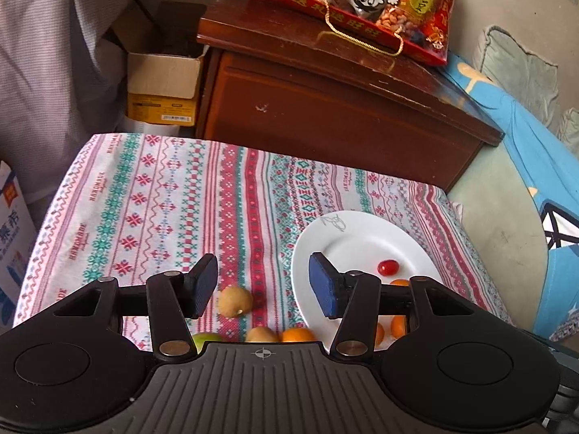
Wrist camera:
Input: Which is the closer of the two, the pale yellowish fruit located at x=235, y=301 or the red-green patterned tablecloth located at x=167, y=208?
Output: the pale yellowish fruit
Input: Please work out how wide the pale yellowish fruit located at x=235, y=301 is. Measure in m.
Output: 0.031 m
